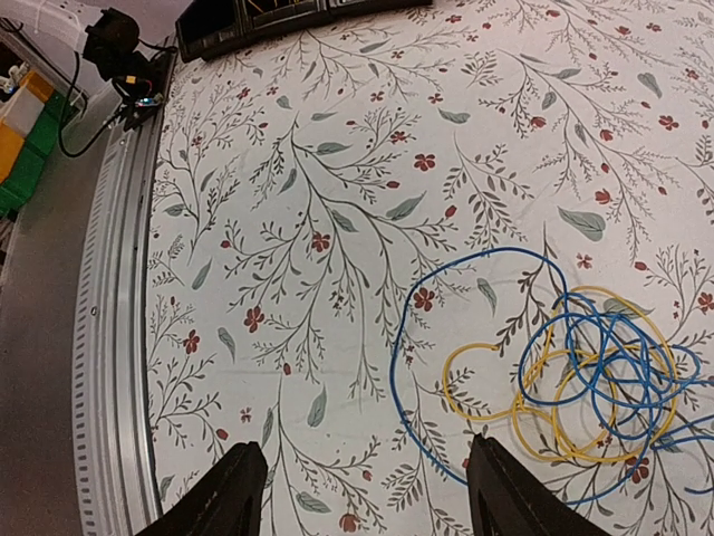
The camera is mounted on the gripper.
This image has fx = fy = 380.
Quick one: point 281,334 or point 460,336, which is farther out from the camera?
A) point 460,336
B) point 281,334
B)

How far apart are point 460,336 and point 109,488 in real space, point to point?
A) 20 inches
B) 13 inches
B)

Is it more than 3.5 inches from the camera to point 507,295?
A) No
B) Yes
B)

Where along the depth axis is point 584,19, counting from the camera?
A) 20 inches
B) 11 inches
B)

